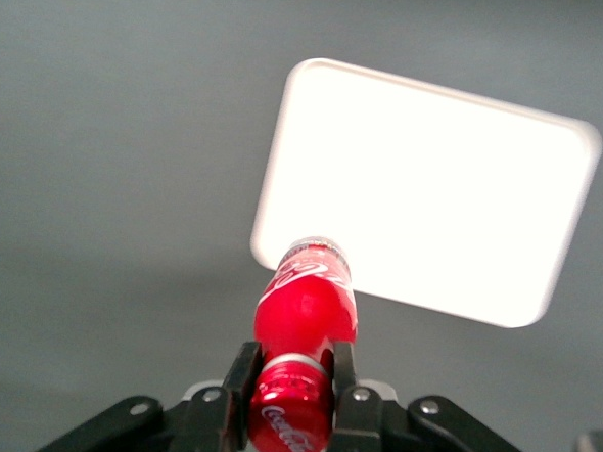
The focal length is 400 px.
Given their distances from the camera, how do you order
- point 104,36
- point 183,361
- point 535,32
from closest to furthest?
point 535,32 → point 104,36 → point 183,361

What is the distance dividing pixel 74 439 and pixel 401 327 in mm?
470

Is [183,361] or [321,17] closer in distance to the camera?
[321,17]

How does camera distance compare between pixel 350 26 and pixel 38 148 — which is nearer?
pixel 350 26

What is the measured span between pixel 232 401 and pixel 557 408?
585 mm

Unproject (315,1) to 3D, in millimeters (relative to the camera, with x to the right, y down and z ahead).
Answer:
(16, -264, 461)

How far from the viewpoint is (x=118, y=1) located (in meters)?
0.478

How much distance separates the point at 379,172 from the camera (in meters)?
0.484

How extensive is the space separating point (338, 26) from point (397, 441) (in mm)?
469

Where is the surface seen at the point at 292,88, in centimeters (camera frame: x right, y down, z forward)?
(-1.0, -16.6, 47.7)

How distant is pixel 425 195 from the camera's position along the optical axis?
485 mm

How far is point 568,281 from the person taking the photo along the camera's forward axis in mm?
491

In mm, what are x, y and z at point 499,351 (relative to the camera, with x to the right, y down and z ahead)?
(264, 168, 512)

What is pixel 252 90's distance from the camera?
48.2cm

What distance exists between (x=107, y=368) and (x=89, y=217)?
214 mm

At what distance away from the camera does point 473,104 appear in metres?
0.464

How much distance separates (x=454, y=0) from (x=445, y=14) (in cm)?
1.9

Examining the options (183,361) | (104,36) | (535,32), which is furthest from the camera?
(183,361)

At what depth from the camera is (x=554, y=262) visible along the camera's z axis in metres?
0.488

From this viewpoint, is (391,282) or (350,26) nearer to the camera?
(350,26)

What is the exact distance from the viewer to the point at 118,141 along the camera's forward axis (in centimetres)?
50.4

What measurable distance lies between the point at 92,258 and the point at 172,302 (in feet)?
0.396

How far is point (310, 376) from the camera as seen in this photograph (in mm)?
125
